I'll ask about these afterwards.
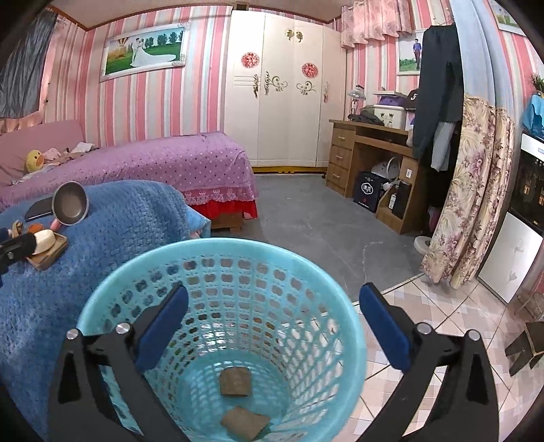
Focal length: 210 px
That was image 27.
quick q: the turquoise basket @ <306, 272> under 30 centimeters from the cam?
Yes
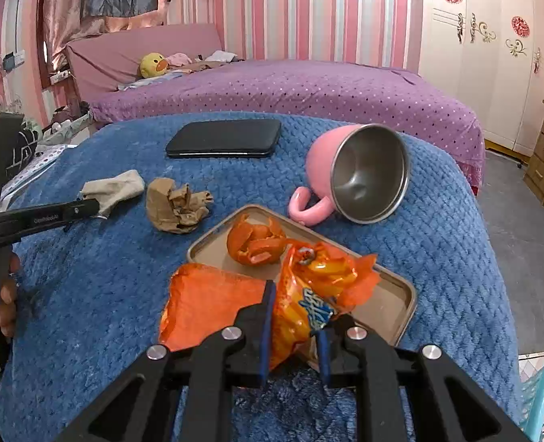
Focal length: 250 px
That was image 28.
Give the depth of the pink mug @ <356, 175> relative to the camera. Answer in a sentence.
The distance from the camera to the pink mug @ <356, 175> is 22.8 centimeters.
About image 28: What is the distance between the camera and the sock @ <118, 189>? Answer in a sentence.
The camera sees the sock @ <118, 189> at a depth of 23.2 centimeters.
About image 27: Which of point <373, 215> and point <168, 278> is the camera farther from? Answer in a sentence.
Of point <373, 215> and point <168, 278>, the more remote from the camera is point <373, 215>.
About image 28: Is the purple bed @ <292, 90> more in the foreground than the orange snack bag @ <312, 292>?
No
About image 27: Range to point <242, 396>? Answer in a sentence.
The estimated depth of point <242, 396> from the camera is 25.0 centimeters.
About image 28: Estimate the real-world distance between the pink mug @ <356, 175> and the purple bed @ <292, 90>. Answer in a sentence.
distance from the pink mug @ <356, 175> to the purple bed @ <292, 90> is roughly 74.5 centimeters
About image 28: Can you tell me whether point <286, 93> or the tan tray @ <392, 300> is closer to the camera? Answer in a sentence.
Comparing point <286, 93> with the tan tray @ <392, 300>, the nearer to the camera is the tan tray @ <392, 300>.
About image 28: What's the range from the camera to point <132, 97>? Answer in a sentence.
The camera is separated from point <132, 97> by 108.8 centimeters.
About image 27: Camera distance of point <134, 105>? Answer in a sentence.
The camera is separated from point <134, 105> by 207.7 centimeters.
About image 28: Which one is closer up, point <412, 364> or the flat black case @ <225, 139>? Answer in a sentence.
When point <412, 364> and the flat black case @ <225, 139> are compared by distance to the camera, the closer is point <412, 364>.
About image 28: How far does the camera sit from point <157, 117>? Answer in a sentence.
The range from the camera to point <157, 117> is 44.2 centimeters.
